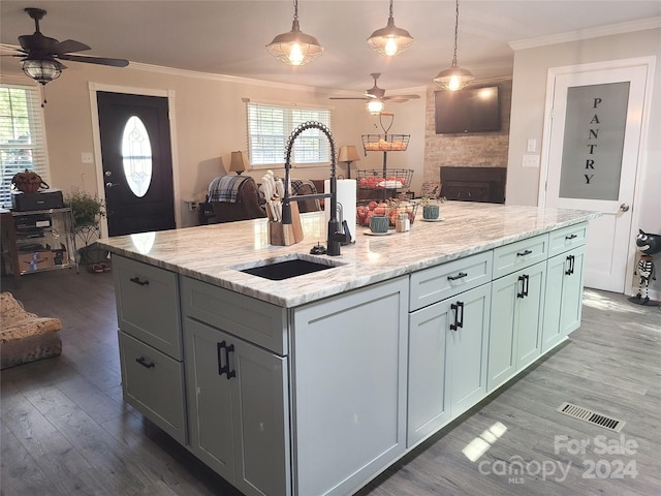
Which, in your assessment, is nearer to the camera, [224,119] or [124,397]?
[124,397]

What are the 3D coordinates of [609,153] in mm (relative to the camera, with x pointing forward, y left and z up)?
(4520, -2626, 888)

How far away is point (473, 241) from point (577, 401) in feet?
3.68

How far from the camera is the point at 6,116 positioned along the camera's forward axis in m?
5.30

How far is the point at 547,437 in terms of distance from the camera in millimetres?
2258

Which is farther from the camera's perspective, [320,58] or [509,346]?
[320,58]

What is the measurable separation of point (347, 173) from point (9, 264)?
5.82 m

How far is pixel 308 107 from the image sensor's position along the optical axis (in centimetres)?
838

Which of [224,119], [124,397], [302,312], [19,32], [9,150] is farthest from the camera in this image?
[224,119]

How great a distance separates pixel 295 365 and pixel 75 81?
18.5ft

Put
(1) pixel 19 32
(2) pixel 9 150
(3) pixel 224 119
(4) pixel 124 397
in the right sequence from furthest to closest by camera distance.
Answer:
(3) pixel 224 119 → (2) pixel 9 150 → (1) pixel 19 32 → (4) pixel 124 397

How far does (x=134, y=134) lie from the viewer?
20.6 ft

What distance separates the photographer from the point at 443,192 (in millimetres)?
8172

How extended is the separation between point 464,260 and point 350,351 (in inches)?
29.7

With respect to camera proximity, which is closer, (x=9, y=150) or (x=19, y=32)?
(x=19, y=32)

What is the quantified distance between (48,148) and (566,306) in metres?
5.62

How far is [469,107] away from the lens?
24.9ft

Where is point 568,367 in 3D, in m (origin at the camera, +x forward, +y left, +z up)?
(3.00, -1.49, -0.74)

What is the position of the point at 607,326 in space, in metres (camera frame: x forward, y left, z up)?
(3.72, -2.15, -0.60)

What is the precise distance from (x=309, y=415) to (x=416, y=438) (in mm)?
694

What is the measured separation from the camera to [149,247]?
85.7 inches

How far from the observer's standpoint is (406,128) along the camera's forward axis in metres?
8.82

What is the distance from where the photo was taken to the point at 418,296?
6.31ft
